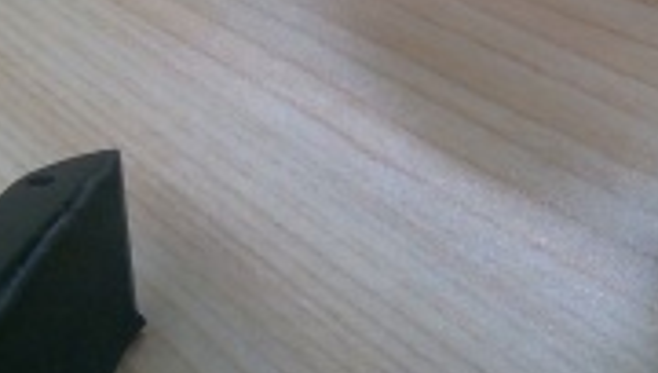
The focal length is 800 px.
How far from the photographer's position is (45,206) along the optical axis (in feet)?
0.25

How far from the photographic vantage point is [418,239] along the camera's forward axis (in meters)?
0.11

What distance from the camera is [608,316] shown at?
0.10 m

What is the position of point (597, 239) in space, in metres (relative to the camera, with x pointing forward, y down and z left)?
(0.106, 0.007, -0.036)

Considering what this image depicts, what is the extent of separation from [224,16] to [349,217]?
40 millimetres

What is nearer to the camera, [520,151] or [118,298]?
[118,298]

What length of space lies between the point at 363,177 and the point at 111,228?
1.54 inches

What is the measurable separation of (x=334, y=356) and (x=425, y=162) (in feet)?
0.10

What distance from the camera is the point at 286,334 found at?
0.10 meters

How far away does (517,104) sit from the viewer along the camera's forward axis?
115 mm

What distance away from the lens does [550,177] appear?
0.361 feet

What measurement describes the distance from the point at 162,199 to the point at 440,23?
1.96 inches

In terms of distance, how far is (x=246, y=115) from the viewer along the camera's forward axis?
0.12 meters

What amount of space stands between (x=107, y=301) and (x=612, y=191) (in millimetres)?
68

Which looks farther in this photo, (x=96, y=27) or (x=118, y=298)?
(x=96, y=27)

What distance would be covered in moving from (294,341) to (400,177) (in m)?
0.03

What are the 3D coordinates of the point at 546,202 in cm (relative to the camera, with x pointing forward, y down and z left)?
(10.8, 0.2, -3.0)

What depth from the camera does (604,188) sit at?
10.9 centimetres

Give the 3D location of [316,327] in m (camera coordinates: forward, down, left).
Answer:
(0.102, 0.018, 0.001)

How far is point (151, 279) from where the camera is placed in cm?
10.6
